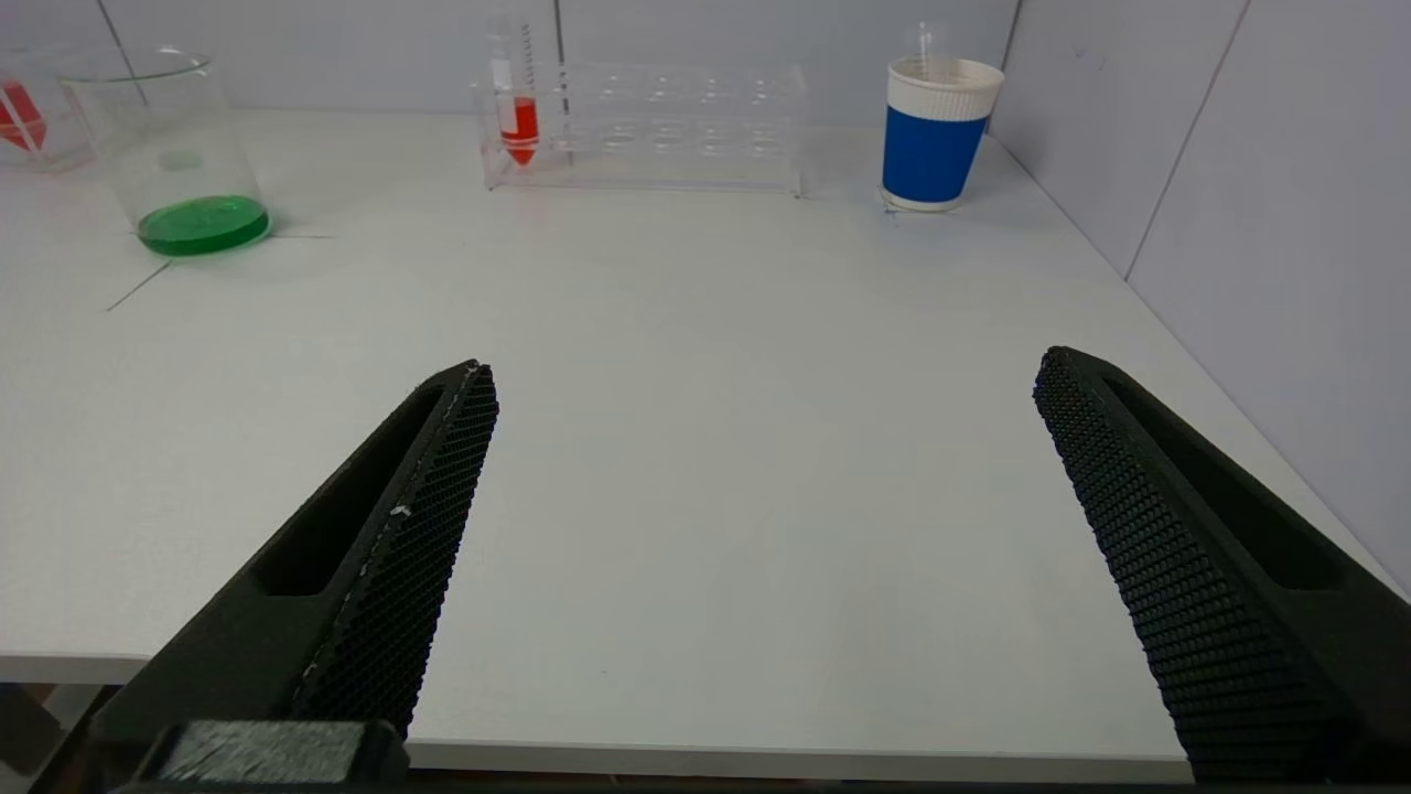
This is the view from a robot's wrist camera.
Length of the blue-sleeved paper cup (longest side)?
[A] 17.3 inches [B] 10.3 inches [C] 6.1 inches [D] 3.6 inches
[D]
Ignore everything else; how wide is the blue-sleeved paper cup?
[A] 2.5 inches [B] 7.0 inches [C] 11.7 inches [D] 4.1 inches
[A]
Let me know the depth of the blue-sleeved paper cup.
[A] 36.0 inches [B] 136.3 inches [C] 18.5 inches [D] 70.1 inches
[C]
